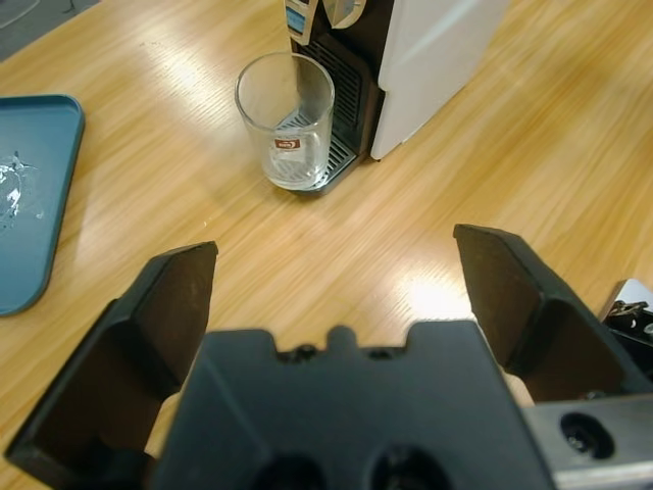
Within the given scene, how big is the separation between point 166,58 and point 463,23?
0.33 meters

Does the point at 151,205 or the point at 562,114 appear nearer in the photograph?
the point at 151,205

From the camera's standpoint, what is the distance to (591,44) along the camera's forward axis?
0.41 meters

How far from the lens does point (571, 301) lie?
7.0 cm

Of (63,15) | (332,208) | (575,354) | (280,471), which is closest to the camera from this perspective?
(280,471)

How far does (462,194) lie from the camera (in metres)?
0.33

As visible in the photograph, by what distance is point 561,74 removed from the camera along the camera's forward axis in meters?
0.39

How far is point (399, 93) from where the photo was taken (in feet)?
0.81

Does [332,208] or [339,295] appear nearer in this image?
[339,295]

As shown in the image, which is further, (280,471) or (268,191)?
(268,191)

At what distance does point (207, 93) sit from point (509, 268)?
1.247ft

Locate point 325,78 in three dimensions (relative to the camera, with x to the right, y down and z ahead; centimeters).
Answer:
(-0.6, -14.1, 23.0)

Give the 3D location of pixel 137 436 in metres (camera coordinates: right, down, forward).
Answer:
(-0.049, 0.043, 0.075)

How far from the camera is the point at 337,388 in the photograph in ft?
0.16

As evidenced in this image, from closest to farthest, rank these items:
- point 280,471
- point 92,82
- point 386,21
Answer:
point 280,471 < point 386,21 < point 92,82

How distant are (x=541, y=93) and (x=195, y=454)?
499mm

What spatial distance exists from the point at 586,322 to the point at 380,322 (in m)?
0.22

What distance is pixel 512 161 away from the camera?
1.131 ft

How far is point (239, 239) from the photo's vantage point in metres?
0.30

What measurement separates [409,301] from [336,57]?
0.21 metres

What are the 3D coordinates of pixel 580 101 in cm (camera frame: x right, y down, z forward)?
(31.2, -20.6, 37.6)

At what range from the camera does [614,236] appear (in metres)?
0.33

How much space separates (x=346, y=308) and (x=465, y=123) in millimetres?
262
